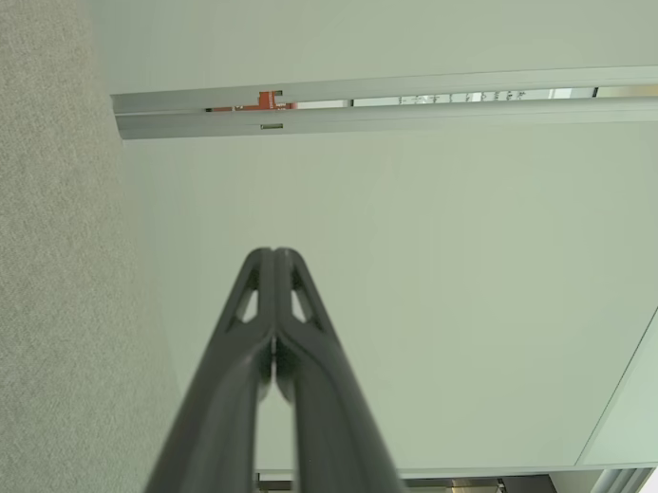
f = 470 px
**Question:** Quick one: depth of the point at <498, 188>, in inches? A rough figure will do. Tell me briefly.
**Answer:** Looking through the camera, the point at <498, 188> is about 31 in away.

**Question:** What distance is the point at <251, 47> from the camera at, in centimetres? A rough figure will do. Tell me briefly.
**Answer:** Measured from the camera, the point at <251, 47> is 65 cm away.

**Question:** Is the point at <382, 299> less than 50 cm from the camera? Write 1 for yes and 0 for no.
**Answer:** 0

